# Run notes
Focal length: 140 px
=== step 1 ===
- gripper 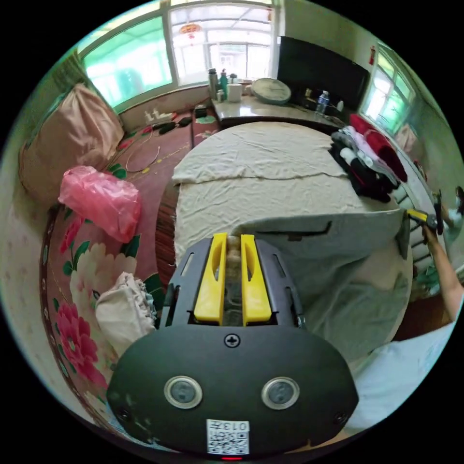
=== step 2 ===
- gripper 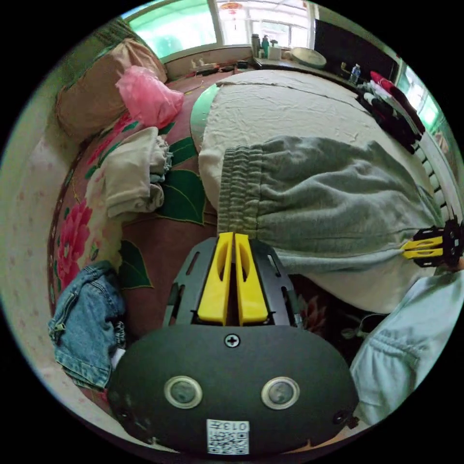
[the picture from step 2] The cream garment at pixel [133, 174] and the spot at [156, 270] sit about 23.5 centimetres from each other.
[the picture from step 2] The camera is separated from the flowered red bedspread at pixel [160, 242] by 31.0 centimetres.
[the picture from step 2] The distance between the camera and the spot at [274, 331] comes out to 4.9 centimetres.
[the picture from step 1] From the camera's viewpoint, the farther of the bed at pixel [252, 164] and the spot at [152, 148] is the spot at [152, 148].
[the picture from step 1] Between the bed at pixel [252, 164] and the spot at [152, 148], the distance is 69.7 centimetres.
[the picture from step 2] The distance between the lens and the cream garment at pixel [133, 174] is 24.2 centimetres.
